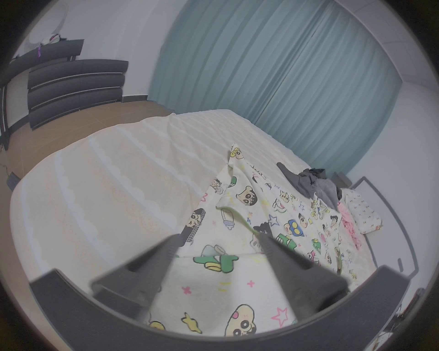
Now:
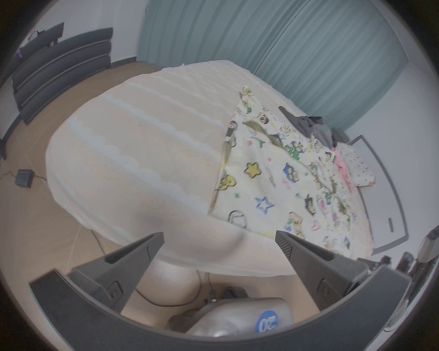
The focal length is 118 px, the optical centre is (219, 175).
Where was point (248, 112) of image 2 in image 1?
[231, 184]
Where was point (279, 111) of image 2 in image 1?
[277, 170]
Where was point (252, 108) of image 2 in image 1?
[237, 177]
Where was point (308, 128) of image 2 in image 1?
[310, 187]
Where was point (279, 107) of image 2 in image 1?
[277, 164]
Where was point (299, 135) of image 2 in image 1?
[299, 202]
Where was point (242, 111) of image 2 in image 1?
[223, 184]
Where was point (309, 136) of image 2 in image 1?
[312, 197]
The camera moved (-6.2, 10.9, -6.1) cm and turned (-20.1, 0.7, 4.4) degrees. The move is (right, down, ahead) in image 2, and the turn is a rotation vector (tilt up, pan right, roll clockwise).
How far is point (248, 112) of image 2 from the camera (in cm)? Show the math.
Match in image 1: (231, 184)
Lens distortion: too large to triangulate
Depth by eye ≈ 30.6 cm
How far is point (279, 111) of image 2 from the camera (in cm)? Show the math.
Match in image 1: (277, 170)
Lens distortion: too large to triangulate
Depth by eye ≈ 49.4 cm
